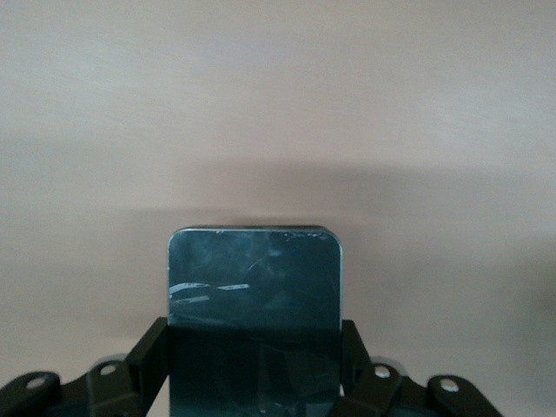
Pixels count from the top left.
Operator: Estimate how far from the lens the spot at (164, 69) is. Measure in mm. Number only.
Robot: 187
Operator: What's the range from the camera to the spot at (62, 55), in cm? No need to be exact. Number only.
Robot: 18
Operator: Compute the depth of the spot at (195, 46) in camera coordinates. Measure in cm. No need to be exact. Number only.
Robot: 19
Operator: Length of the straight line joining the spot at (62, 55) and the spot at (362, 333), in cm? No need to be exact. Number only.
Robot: 25
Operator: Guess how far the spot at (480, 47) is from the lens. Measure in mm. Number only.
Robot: 194
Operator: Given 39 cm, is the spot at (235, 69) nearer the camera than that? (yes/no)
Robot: yes
